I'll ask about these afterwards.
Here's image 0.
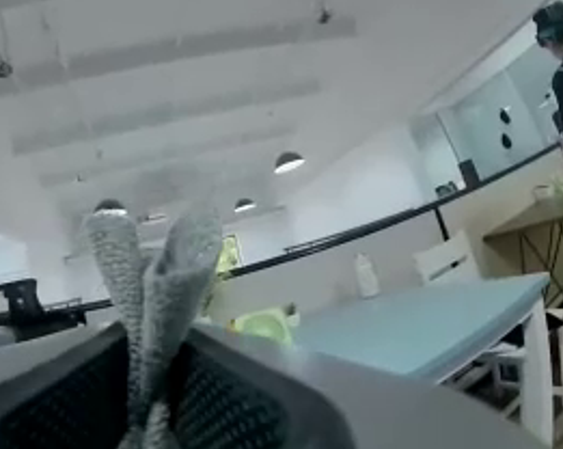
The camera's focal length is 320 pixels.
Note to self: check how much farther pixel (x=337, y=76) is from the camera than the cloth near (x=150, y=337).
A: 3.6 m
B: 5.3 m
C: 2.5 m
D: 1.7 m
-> B
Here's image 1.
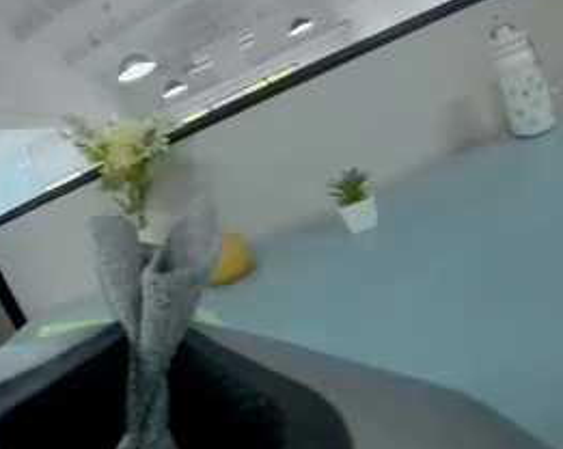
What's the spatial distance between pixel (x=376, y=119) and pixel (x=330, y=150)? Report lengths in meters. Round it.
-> 0.1 m.
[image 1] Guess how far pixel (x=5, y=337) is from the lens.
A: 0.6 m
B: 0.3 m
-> A
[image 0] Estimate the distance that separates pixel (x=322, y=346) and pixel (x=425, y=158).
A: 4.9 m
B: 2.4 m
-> A
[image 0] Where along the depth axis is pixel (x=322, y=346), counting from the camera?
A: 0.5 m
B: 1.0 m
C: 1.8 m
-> B
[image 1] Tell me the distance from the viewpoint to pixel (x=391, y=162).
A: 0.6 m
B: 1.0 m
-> A
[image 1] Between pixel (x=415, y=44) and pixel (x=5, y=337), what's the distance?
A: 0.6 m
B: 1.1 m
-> B
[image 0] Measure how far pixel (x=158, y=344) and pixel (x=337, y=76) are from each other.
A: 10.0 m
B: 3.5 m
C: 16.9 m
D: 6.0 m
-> D
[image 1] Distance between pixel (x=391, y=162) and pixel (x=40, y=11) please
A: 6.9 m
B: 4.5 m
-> B
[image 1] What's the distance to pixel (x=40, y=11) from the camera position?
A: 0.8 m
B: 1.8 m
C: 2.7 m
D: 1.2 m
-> C
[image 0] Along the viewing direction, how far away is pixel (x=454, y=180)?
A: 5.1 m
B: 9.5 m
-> A
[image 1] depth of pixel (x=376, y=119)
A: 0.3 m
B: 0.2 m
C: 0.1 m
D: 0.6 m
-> D
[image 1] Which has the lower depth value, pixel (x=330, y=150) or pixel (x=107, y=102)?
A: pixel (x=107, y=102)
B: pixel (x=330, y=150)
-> B
